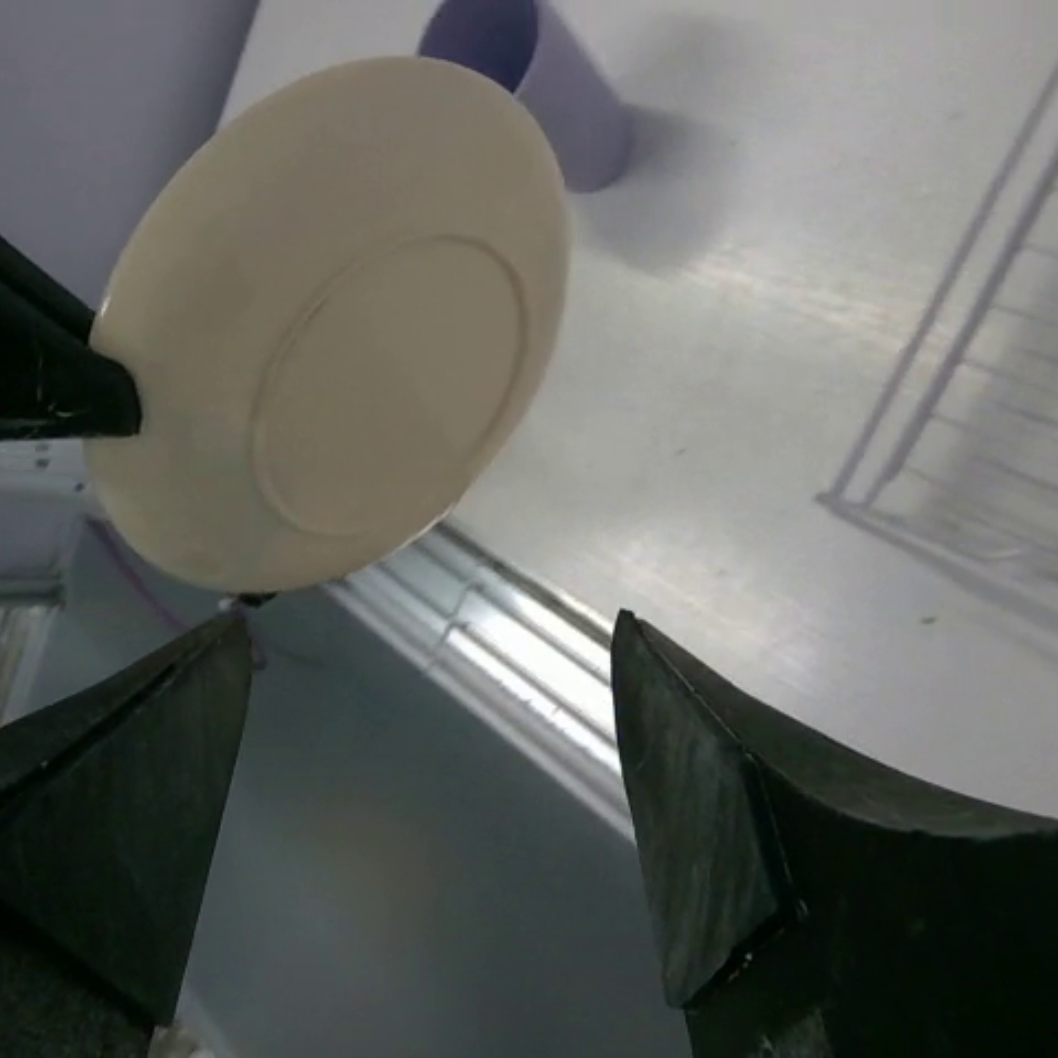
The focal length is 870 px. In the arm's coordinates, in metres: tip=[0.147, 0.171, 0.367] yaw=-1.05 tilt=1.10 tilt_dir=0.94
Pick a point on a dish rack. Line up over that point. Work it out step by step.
Dish rack: pixel (997, 461)
Where the gripper would land: (900, 604)
Gap right in the image: about 0.045 m
Gap up in the image: about 0.068 m
Image right, in the arm's axes = (cos(yaw), sin(yaw)) = (cos(-1.05), sin(-1.05)) = (0.498, -0.867)
Image up, in the arm's axes = (-sin(yaw), cos(yaw)) = (0.867, 0.498)
Move = gap right * image right + gap up * image up = 0.045 * (0.498, -0.867) + 0.068 * (0.867, 0.498) = (0.081, -0.005) m
Target = tip + move = (0.147, 0.171) + (0.081, -0.005) = (0.228, 0.166) m
Length of the move = sqrt(0.081^2 + (-0.005)^2) = 0.081 m
Lined up to begin with (within 0.02 m)? 0.081 >= 0.02, so no
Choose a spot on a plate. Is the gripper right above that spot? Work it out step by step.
Plate: pixel (331, 314)
Where the gripper would land: (900, 604)
Gap right in the image: about -0.045 m
Gap up in the image: about 0.068 m
Image right, in the arm's axes = (cos(yaw), sin(yaw)) = (cos(-1.05), sin(-1.05)) = (0.498, -0.867)
Image up, in the arm's axes = (-sin(yaw), cos(yaw)) = (0.867, 0.498)
Move = gap right * image right + gap up * image up = -0.045 * (0.498, -0.867) + 0.068 * (0.867, 0.498) = (0.037, 0.073) m
Target = tip + move = (0.147, 0.171) + (0.037, 0.073) = (0.184, 0.244) m
Length of the move = sqrt(0.037^2 + 0.073^2) = 0.082 m
Lined up (within 0.02 m)? 0.082 >= 0.02, so no
